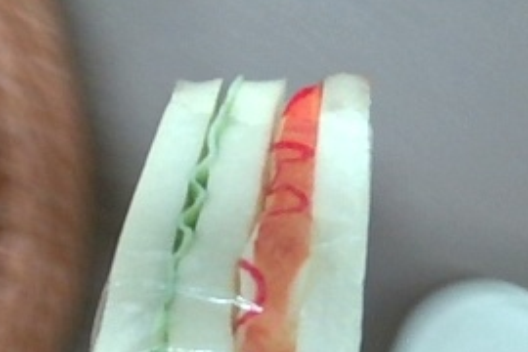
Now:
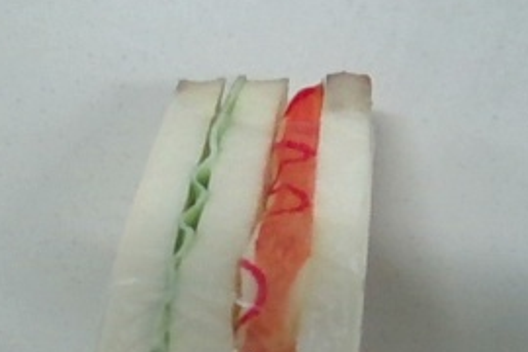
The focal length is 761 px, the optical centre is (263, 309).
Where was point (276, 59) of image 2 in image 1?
out of view
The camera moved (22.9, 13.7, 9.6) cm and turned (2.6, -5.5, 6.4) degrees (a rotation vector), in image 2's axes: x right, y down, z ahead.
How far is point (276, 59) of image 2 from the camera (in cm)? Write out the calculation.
In image 1: out of view, so can't triangulate
Depth ~ 20.4 cm
